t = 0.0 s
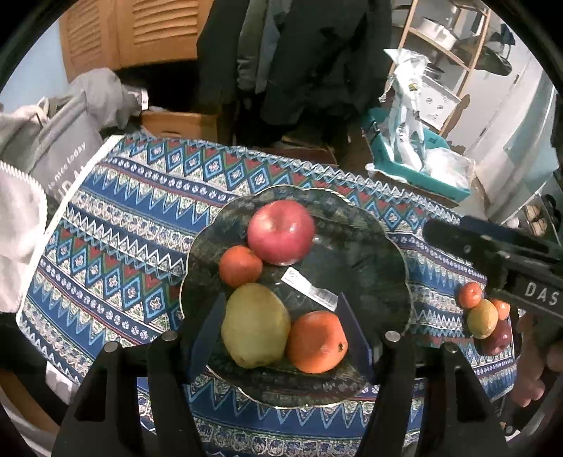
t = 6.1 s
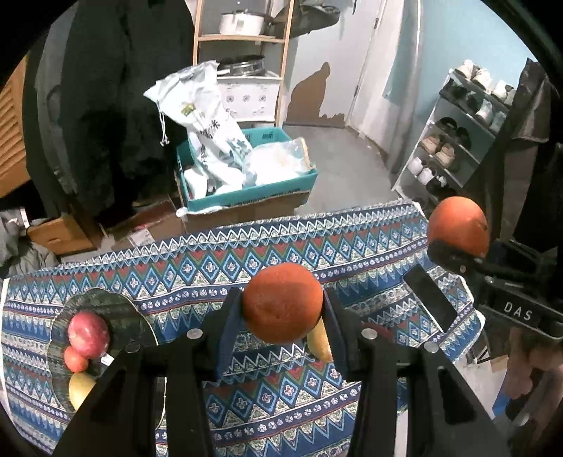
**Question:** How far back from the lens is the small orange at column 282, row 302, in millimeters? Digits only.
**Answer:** 101

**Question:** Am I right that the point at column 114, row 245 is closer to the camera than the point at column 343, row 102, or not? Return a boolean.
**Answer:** true

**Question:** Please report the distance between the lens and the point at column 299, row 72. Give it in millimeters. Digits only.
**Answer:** 1209

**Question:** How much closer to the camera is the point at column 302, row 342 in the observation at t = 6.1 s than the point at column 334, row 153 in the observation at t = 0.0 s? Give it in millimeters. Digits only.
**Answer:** 397

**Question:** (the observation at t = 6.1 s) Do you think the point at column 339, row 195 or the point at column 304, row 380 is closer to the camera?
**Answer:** point at column 304, row 380

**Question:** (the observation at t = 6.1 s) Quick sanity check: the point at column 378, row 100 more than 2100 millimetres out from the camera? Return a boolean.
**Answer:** false

